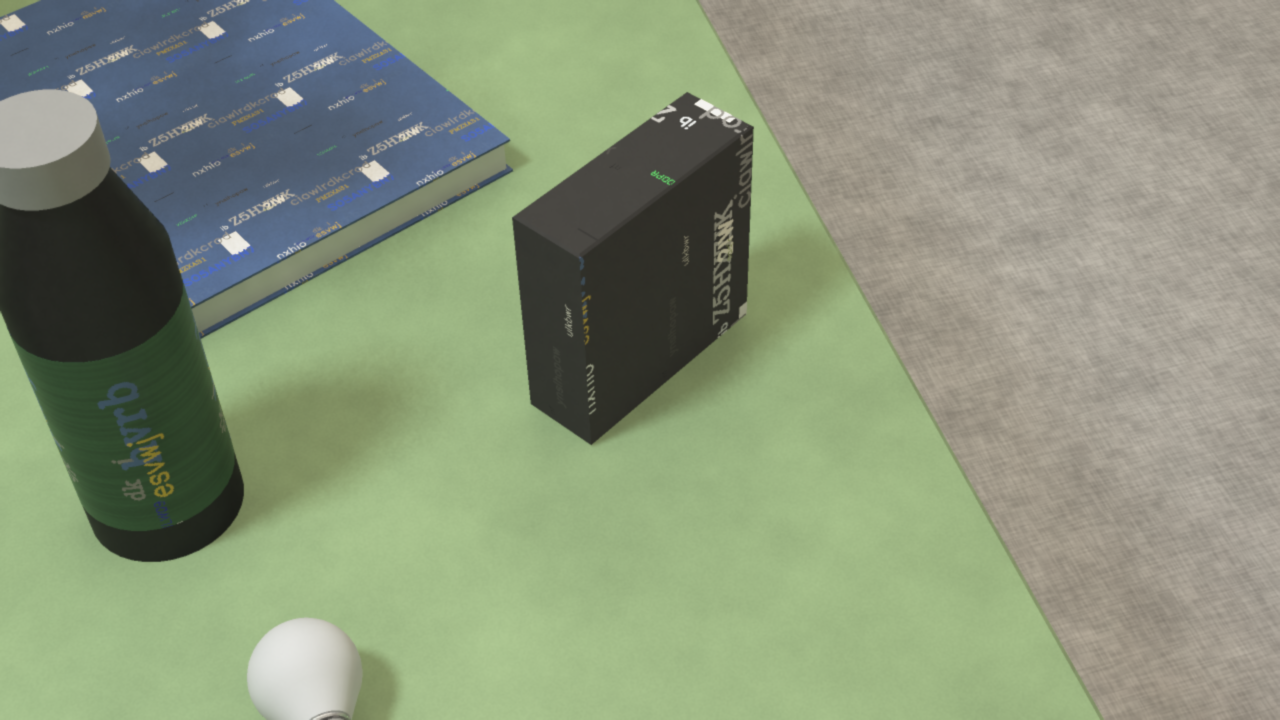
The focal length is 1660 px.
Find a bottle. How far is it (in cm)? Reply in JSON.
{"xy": [109, 337], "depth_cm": 41.8}
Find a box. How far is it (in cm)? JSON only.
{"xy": [635, 264], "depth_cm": 47.7}
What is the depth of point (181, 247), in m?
0.554
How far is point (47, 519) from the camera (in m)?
0.495
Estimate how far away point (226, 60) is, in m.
0.626
